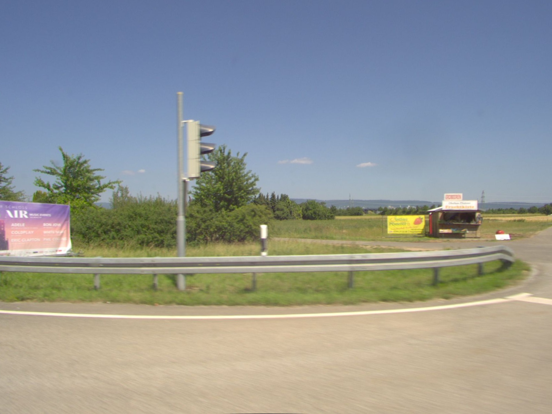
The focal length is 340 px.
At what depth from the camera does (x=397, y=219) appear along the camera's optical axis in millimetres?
29858

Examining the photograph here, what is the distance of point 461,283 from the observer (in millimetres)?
7418

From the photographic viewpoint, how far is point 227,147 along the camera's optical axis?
21368 mm

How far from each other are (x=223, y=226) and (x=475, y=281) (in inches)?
557

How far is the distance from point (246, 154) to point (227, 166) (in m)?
1.60

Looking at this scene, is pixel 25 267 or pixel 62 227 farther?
pixel 62 227

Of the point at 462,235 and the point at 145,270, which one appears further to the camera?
the point at 462,235

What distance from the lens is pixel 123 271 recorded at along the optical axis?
639cm

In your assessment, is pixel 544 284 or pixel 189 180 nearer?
pixel 189 180

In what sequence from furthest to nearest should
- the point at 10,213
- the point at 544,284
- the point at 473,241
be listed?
the point at 473,241, the point at 10,213, the point at 544,284

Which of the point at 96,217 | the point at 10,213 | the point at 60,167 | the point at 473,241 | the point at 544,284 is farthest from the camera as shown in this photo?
the point at 473,241

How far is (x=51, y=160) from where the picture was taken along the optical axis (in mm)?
21044

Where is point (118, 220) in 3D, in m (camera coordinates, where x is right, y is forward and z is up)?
(-8.91, 18.88, -0.73)

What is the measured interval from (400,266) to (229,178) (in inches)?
622

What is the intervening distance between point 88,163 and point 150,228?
7455 mm

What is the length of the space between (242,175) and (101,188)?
9.75 meters

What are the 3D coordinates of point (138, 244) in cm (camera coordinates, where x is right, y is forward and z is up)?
(-767, 1858, -202)

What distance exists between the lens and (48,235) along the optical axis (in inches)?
449

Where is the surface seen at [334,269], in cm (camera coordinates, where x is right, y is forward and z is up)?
(108, 632, -112)

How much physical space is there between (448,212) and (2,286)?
27.9m

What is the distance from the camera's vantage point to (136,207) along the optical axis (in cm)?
2034

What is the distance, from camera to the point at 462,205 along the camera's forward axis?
2742cm

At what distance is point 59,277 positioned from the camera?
8.15 m
